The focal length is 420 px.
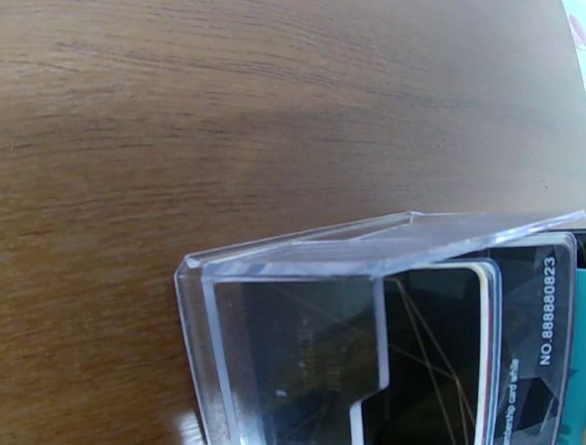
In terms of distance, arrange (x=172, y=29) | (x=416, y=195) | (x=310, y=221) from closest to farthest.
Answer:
(x=172, y=29)
(x=310, y=221)
(x=416, y=195)

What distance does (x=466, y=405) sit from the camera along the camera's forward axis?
0.233 ft

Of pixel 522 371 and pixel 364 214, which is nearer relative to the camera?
pixel 522 371

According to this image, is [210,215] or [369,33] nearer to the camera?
[210,215]

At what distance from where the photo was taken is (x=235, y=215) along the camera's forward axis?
4.11 inches

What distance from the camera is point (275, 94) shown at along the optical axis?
0.113m

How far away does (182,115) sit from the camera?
0.095 metres

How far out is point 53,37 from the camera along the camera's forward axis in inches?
2.92

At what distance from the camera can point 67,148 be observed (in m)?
0.078

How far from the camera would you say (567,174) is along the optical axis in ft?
1.038

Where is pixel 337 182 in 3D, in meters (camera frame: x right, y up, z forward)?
(0.013, 0.012, 0.127)

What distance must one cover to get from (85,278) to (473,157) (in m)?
0.173

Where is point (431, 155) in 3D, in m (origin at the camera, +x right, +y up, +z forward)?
(0.056, 0.028, 0.161)

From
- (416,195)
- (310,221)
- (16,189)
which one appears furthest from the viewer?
(416,195)

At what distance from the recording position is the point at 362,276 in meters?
0.072

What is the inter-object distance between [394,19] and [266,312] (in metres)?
0.128

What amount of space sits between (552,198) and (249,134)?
27.2cm

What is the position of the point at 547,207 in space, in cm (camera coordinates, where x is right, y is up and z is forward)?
(18.8, 1.4, 26.7)

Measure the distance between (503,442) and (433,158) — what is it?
112 millimetres

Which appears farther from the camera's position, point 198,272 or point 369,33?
point 369,33

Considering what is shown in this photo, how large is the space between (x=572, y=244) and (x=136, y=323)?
104 millimetres

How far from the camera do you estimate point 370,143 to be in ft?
0.448

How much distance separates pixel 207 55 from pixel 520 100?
0.222 meters
